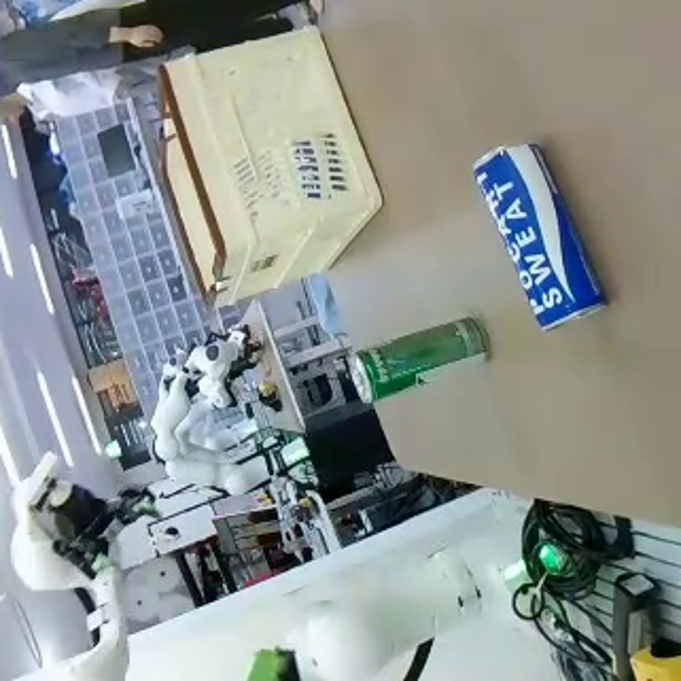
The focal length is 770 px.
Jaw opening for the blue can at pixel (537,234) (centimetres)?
4.8 centimeters
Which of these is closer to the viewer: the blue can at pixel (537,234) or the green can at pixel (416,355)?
the blue can
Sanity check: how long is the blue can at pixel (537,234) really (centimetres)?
12.7 centimeters
